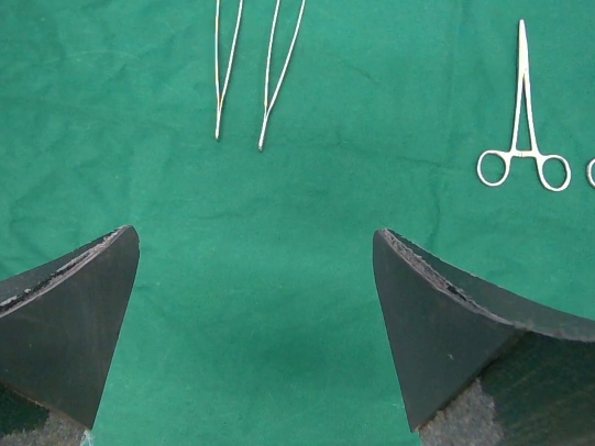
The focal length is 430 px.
forward reach from the jaw tips to the thin silver instrument at (522, 62):
218 millimetres.
the thin silver instrument at (522, 62) side relative to gripper (left/right):
Right.
